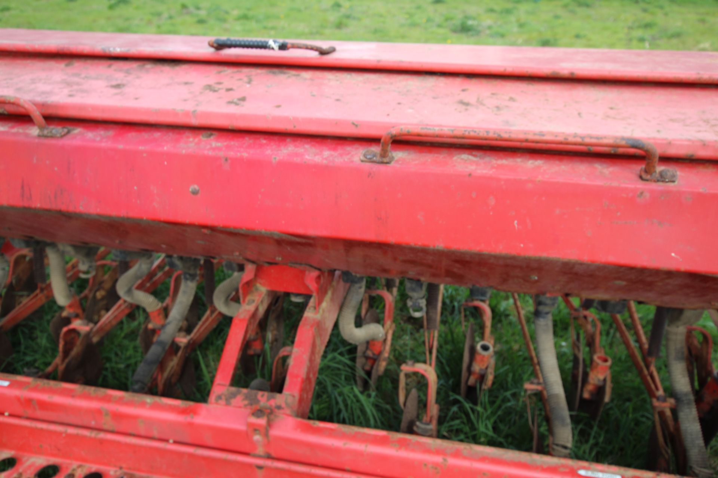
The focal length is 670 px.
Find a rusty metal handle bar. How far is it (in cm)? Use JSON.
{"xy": [527, 137], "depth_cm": 109.8}
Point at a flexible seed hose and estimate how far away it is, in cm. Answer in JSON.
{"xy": [552, 377], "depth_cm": 154.3}
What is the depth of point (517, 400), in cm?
188.1
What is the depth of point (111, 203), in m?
1.236
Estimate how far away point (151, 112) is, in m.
1.262
